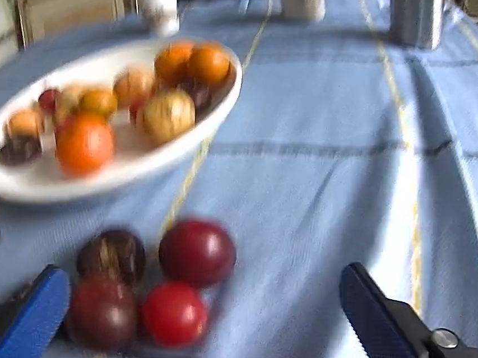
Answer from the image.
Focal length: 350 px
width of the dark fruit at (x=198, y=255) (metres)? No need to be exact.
0.04 metres
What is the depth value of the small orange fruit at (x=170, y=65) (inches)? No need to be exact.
12 inches
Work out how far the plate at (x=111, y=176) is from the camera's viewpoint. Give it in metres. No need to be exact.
0.20 metres
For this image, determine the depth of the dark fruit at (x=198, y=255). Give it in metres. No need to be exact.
0.16 metres
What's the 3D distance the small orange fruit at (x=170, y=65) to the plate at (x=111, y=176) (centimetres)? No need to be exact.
15 centimetres
